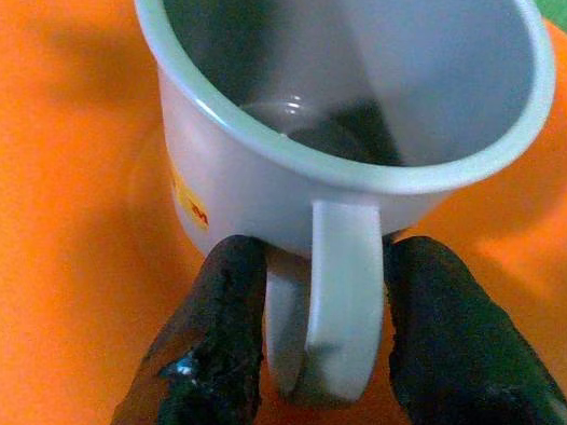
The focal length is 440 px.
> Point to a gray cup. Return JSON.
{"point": [349, 123]}
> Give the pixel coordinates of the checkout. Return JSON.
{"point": null}
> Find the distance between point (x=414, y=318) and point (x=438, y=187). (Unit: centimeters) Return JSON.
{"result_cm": 2.3}
